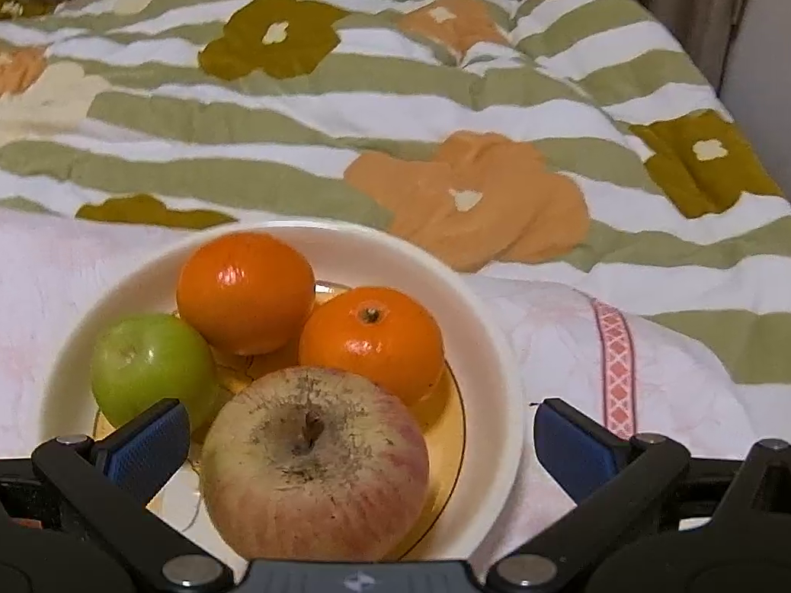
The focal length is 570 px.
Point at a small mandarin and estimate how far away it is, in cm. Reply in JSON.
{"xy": [376, 333], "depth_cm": 21.3}
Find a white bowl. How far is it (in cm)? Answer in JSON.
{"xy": [347, 254], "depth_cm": 27.8}
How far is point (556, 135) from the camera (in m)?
0.673
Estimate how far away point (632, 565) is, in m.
0.054
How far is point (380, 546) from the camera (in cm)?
15.5
